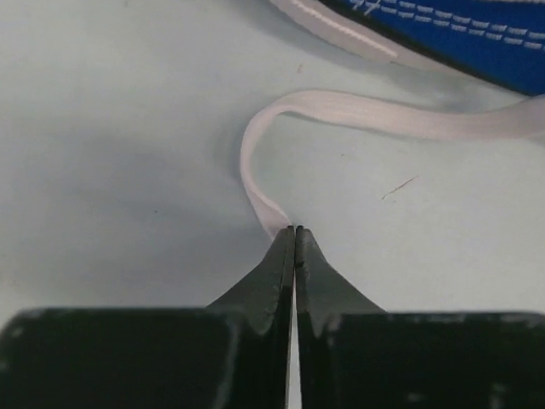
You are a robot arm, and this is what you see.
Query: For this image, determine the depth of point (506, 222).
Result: Its depth is about 5.7 in.
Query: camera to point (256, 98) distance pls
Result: 5.4 in, roughly.
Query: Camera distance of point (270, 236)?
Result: Roughly 6.1 in from the viewpoint.
